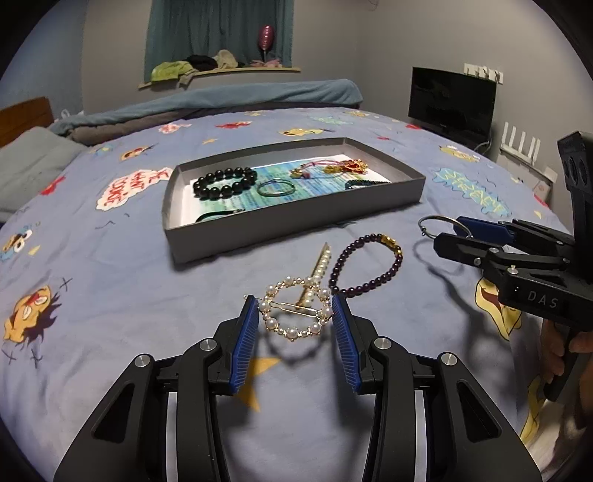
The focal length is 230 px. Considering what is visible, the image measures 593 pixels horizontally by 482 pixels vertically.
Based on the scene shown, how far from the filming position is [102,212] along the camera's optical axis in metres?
0.25

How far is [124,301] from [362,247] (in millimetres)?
207

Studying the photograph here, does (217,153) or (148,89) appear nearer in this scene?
(217,153)

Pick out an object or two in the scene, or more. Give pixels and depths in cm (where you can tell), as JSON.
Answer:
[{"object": "cartoon-print bedspread", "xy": [111, 297], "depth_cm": 14.4}, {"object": "round pearl-and-gold hair clip", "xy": [295, 313], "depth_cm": 13.7}, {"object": "shallow grey box", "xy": [289, 226], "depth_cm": 20.3}, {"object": "straight pearl barrette", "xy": [321, 265], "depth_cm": 17.3}, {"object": "purple bead bracelet", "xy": [365, 265]}]

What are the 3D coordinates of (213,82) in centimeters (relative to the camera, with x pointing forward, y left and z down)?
(168.4, 79.6, -155.8)

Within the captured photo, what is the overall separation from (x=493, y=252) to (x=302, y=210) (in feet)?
0.51

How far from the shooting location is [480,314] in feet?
0.42

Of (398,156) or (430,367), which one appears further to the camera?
(398,156)

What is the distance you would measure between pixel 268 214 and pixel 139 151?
601 mm

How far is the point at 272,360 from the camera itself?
4.71 inches

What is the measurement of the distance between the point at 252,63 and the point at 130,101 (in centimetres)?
140.9

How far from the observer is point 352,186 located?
11.61 inches

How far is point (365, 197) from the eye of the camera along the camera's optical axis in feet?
0.72

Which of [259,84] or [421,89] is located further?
[421,89]

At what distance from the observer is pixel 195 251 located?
17.8cm

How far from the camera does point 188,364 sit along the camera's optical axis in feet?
0.20

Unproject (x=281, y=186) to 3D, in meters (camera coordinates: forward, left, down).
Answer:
(0.293, 0.020, -0.077)

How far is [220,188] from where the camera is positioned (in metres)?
0.29
